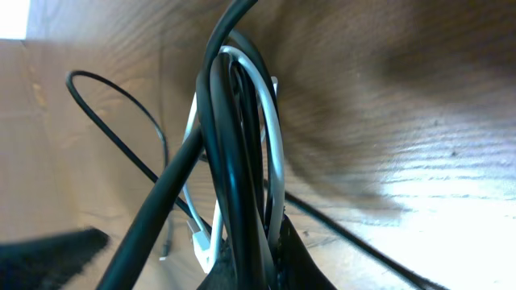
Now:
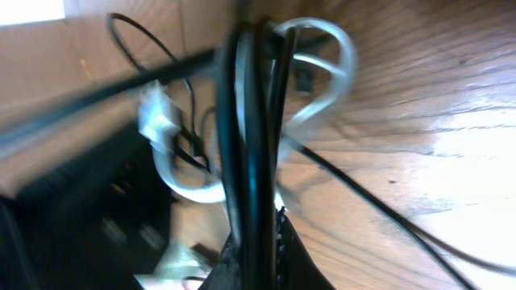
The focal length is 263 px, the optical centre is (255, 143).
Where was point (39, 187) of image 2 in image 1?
moved
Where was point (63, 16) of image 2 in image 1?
[23, 38]
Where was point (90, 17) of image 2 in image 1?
[60, 45]
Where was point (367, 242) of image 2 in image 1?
out of view
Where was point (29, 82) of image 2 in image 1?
out of view
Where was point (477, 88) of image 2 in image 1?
[467, 178]
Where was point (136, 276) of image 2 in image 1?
out of view
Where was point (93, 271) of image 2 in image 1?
out of view
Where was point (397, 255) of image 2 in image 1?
out of view
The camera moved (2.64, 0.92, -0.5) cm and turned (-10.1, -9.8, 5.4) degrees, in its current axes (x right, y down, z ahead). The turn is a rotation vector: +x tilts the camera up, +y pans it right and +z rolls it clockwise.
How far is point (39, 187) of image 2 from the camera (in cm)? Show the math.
In image 1: it moved, so can't triangulate
Depth: about 11.0 cm
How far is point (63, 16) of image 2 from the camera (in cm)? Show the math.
In image 1: (23, 38)
Lens distortion: small
Without the rotation = (23, 38) rotated by (10.1, 9.8, -5.4) degrees = (69, 18)
Disparity in x = 69 - 63 = 6 px, too small to triangulate
Depth: about 79.9 cm
